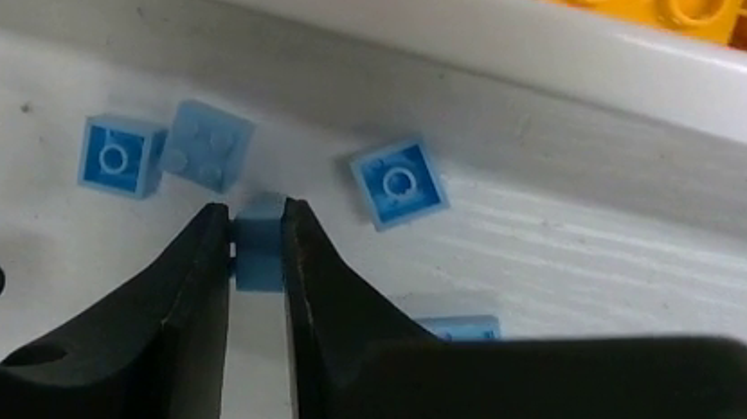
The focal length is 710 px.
Is pulling the tiny light blue brick near column 121, row 144 to the right in the photo a way to move it away from the small light blue lego near column 396, row 177?
=> No.
Which vertical edge of the picture, right or left, is furthest from the tiny light blue brick near column 121, row 144?
=> Right.
